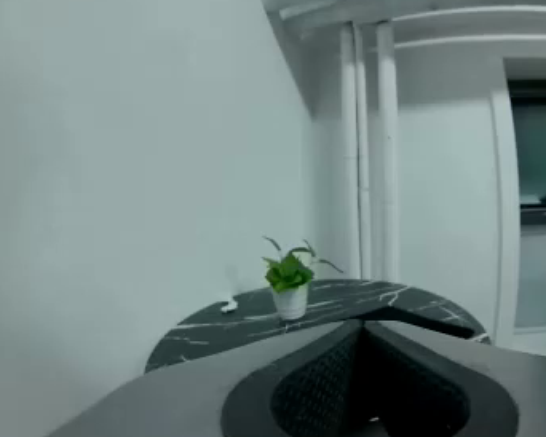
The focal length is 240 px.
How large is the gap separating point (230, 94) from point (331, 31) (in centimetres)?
76.6

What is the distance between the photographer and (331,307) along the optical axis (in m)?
0.701

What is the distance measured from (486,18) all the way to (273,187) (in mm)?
1431

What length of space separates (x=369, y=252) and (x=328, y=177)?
1.664ft

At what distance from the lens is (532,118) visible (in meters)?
0.835

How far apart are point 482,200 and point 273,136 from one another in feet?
3.514

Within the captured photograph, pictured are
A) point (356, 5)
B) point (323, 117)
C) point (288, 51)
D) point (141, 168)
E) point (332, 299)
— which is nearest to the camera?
point (141, 168)

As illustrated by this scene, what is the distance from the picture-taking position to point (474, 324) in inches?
16.47

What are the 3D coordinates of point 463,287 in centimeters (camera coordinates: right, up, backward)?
(94.8, -38.3, -95.8)

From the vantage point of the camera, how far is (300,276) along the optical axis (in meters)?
0.650

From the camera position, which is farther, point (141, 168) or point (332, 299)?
point (332, 299)

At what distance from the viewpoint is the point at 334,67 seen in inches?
50.09

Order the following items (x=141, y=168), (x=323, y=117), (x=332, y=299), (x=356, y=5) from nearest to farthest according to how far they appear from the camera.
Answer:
1. (x=141, y=168)
2. (x=332, y=299)
3. (x=356, y=5)
4. (x=323, y=117)

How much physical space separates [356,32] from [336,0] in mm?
193

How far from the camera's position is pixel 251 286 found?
3.233 ft

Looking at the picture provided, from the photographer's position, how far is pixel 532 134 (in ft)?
2.800

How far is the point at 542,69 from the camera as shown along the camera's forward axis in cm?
65.2

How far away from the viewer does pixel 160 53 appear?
2.019ft

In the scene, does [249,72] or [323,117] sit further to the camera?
[323,117]

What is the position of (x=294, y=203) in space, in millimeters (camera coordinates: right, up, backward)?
(108, 78, -1248)

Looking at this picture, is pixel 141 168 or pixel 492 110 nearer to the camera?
pixel 141 168

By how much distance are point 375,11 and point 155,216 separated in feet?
4.050

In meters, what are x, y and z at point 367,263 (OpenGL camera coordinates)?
(0.438, -0.222, -1.071)
